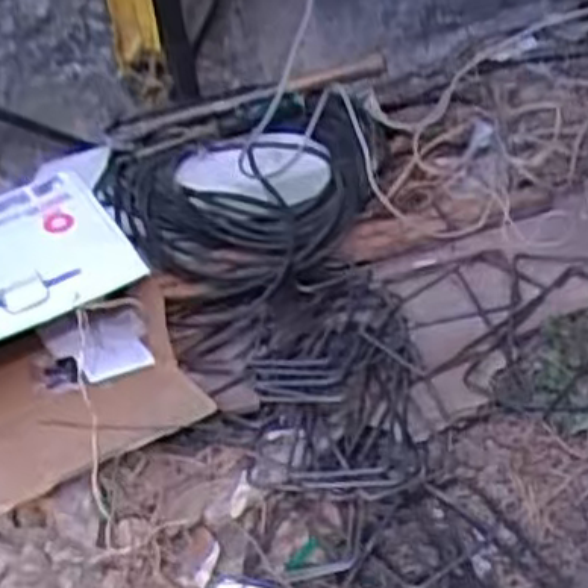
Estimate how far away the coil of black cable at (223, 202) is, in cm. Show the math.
Opposite edges: (118, 223), (381, 129)
Actual span: about 30.9 cm
Span in pixels = sqrt((381 - 118)^2 + (223 - 129)^2) = 279 px
Focal length: about 1060 px
Distance = focal length * actual span / span in pixels = 1060 * 30.9 / 279 = 117.4 cm
